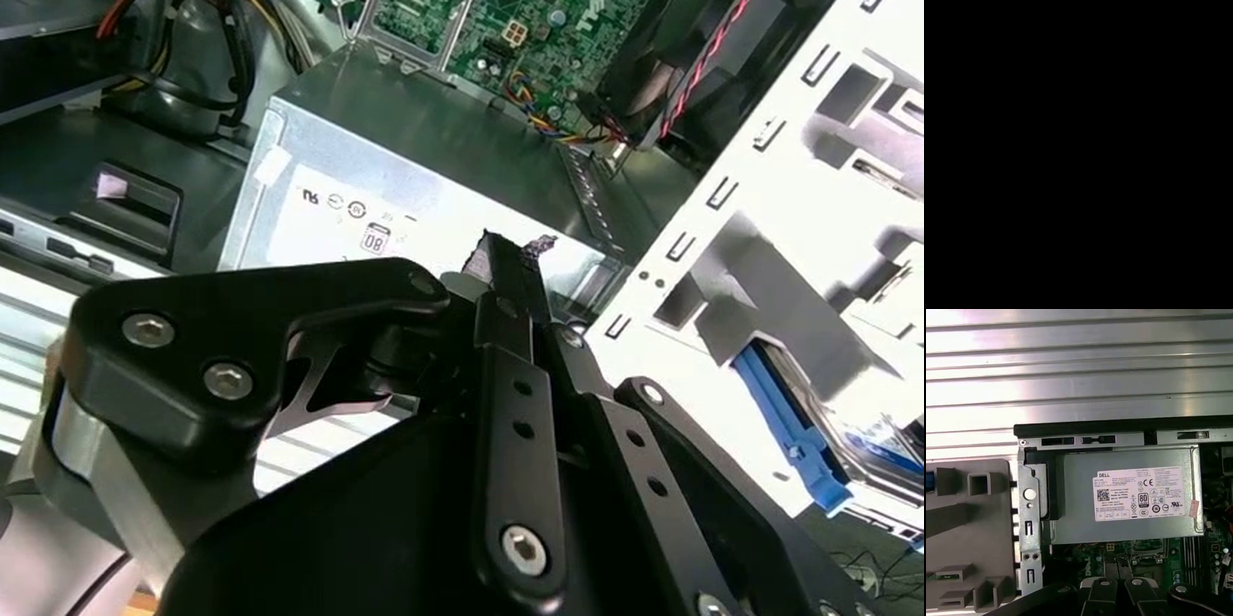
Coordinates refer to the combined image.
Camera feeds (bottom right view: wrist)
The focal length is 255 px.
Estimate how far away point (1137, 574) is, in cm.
35.3
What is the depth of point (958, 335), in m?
0.376
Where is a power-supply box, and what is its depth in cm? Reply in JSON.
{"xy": [1127, 494], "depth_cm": 21.6}
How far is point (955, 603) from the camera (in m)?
0.338
